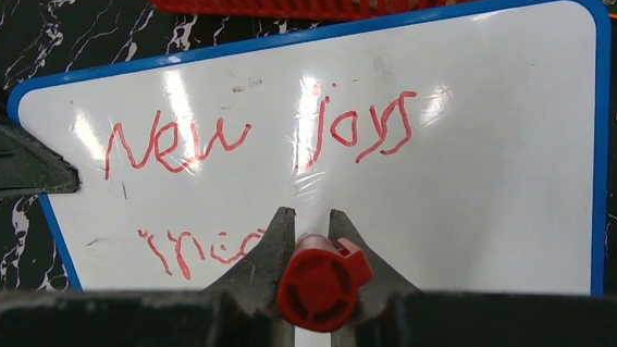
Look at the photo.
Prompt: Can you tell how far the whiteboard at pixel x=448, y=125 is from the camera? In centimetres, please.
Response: 20.3 cm

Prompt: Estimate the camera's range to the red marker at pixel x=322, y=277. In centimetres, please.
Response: 7.7 cm

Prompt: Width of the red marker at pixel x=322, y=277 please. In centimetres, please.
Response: 1.4 cm

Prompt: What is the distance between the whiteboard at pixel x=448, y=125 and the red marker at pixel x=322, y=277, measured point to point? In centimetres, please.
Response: 14.5 cm

